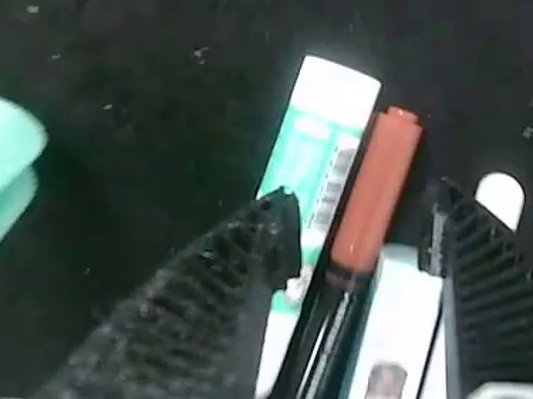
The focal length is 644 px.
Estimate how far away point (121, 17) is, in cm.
16.5
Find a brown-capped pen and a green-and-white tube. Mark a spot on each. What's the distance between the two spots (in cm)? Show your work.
Brown-capped pen: at (375, 182), depth ≈ 16.1 cm
Green-and-white tube: at (321, 139), depth ≈ 15.3 cm
Offset across the image ≈ 1.7 cm
Depth offset = 16.1 − 15.3 = 0.8 cm
Total distance = √(offset across the image² + depth offset²) = √(1.7² + 0.8²) = 1.9 cm
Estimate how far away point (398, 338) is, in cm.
15.7
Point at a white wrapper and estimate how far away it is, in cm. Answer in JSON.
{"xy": [384, 361], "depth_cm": 15.7}
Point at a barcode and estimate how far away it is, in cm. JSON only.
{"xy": [330, 182], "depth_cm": 15.5}
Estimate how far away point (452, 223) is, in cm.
11.8
